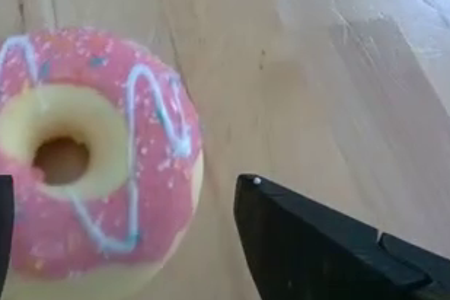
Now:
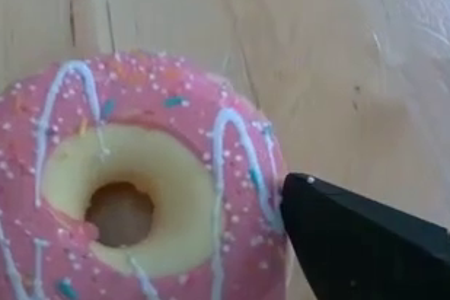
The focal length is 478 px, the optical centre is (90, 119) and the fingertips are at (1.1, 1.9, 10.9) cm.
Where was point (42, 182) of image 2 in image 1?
out of view
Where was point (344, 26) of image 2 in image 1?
[252, 2]
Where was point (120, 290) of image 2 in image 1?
[58, 213]
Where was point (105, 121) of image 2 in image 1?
[42, 81]
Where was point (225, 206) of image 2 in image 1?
[136, 140]
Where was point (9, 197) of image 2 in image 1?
out of view
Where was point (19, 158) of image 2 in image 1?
out of view
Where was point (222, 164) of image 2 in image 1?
[133, 107]
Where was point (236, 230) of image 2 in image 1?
[145, 159]
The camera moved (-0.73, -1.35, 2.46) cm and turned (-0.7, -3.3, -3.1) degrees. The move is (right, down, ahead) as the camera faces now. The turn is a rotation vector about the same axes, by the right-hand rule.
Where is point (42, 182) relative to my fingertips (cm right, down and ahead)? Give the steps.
In image 1: out of view, so can't triangulate
Depth ≈ 10.3 cm
Right of the camera = (x − centre x) × depth / focal length = (42 − 90) × 10.3 / 478 = -1.0 cm
Down from the camera = (y − centre y) × depth / focal length = (182 − 119) × 10.3 / 478 = 1.4 cm
Offset = (right, down, depth) − fingertips = (-1.0, 1.4, 10.3) − (1.1, 1.9, 10.9) = (-2.1, -0.5, -0.6) cm
Between the fingers? maybe
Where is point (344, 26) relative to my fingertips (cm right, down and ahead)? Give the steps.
In image 1: (252, 2)
Lens distortion: small
Corrected for the turn = (252, 2) rotated by (0.7, 3.3, 3.1) degrees = (290, 3)
Parallax in x = 290 − 344 = -54 px
Pixels from centre = 290 − 90 = 200 px
Depth = (focal length × move right − pixels from centre × move ahead) / parallax = (478 × (-0.73) − 200 × 2.46) / (-54) = (-348.94 − 492) / (-54) = -840.94 / (-54) = 15.6 cm
Right of the camera = (x − centre x) × depth / focal length = (344 − 90) × 15.6 / 478 = 8.3 cm
Down from the camera = (y − centre y) × depth / focal length = (26 − 119) × 15.6 / 478 = -3.0 cm
Offset = (right, down, depth) − fingertips = (8.3, -3.0, 15.6) − (1.1, 1.9, 10.9) = (7.2, -4.9, 4.7) cm
Between the fingers? no
